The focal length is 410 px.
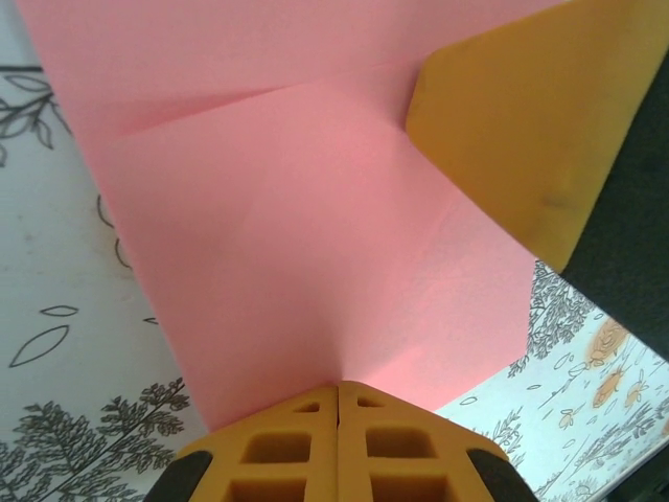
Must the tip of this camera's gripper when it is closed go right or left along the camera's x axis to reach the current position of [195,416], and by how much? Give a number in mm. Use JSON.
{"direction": "left", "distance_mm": 29}

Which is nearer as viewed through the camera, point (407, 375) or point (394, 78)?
point (394, 78)

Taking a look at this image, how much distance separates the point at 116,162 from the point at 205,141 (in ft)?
0.042

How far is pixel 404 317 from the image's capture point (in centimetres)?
9.6

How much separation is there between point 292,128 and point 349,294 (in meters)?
0.036

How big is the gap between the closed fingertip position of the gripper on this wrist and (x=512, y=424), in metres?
0.095

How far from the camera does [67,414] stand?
0.068m

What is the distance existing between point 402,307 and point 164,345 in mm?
51

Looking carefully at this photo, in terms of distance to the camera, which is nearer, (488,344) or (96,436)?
(96,436)

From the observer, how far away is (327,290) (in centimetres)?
8.2

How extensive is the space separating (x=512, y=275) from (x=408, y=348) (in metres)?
0.036

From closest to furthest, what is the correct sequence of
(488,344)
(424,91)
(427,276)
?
1. (424,91)
2. (427,276)
3. (488,344)

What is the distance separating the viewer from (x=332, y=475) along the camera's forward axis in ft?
0.189

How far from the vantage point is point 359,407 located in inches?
3.08

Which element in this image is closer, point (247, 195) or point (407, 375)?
point (247, 195)

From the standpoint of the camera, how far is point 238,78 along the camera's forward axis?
0.201 feet

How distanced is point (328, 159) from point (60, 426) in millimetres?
64

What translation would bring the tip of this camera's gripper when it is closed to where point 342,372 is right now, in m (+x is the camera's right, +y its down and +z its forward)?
(0.001, -0.007, 0.000)

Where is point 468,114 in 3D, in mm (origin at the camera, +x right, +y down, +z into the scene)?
(21, -21, 63)

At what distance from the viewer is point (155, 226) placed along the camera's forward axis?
0.063 meters

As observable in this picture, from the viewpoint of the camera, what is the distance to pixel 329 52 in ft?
0.218

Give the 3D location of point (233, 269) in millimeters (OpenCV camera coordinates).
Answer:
(-17, 3, 71)

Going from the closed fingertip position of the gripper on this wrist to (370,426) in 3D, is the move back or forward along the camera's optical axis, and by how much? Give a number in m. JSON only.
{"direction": "back", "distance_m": 0.022}

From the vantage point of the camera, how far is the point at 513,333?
0.409 ft

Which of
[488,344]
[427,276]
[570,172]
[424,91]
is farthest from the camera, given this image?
[488,344]

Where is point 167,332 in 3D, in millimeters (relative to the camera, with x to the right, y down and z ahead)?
(-28, 14, 71)

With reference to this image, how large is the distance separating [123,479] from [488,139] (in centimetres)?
8.9
